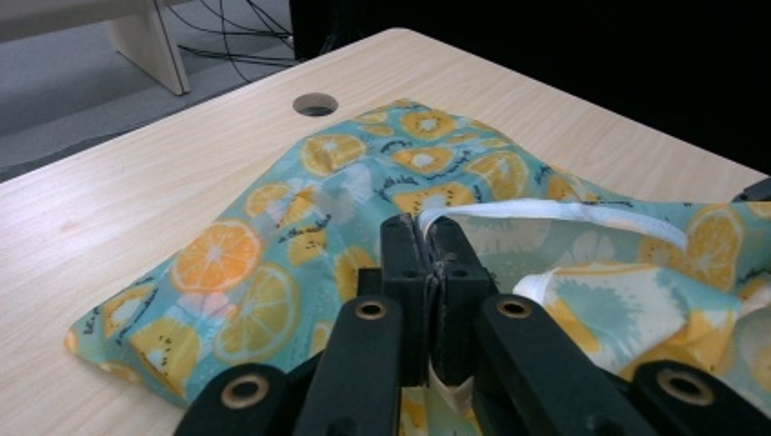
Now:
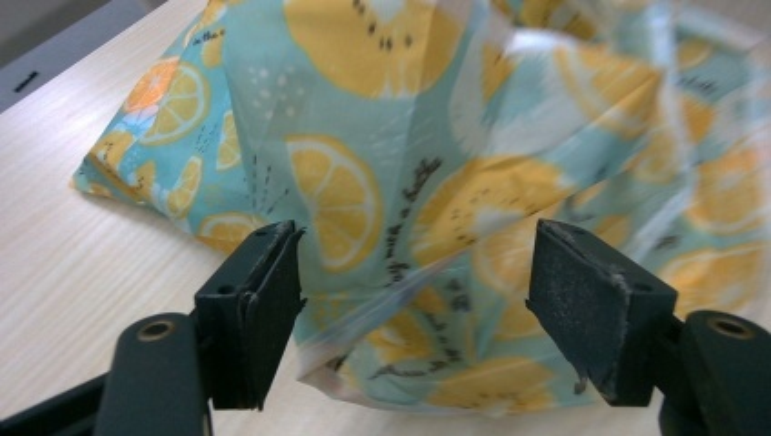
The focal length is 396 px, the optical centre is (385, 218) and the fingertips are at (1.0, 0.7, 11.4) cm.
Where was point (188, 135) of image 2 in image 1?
[280, 350]
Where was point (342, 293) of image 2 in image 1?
out of view
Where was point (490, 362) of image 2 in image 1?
out of view
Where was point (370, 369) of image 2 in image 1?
out of view
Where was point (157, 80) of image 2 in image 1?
[217, 253]
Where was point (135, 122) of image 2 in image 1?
[198, 313]
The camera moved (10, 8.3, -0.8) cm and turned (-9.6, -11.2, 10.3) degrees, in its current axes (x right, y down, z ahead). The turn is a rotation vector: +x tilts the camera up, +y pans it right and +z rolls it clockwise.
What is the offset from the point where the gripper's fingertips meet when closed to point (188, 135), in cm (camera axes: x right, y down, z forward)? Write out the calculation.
Same point in image 1: (280, 350)
Lens distortion: small
Corrected for the turn = (280, 350) rotated by (9.6, 11.2, -10.3) degrees = (380, 286)
Disparity in x = 380 - 188 = 192 px
Pixels from centre = 380 - 385 = -5 px
Depth = (focal length * move right - pixels from centre * move ahead) / disparity = (396 * 10 - (-5) * (-0.8)) / 192 = (3960 - 4) / 192 = 3956 / 192 = 20.6 cm
Right of the camera: about -10.4 cm
Down from the camera: about -4.4 cm
Offset = (right, down, depth) - fingertips = (-10.4, -4.4, 20.6) - (1.0, 0.7, 11.4) = (-11.4, -5.1, 9.2) cm
Between the fingers? no
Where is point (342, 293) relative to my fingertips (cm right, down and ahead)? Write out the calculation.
Same point in image 1: out of view, so can't triangulate
Estimated depth: about 10.4 cm
Right of the camera = (x - centre x) * depth / focal length = (342 - 385) * 10.4 / 396 = -1.1 cm
Down from the camera = (y - centre y) * depth / focal length = (293 - 218) * 10.4 / 396 = 2.0 cm
Offset = (right, down, depth) - fingertips = (-1.1, 2.0, 10.4) - (1.0, 0.7, 11.4) = (-2.1, 1.3, -1.0) cm
Between the fingers? maybe
